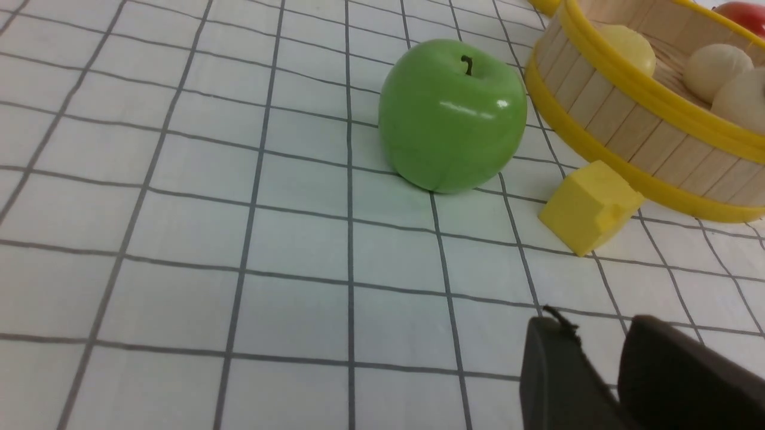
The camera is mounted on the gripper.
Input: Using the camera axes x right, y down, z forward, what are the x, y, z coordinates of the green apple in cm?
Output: (3.3, -6.1, 26.2)
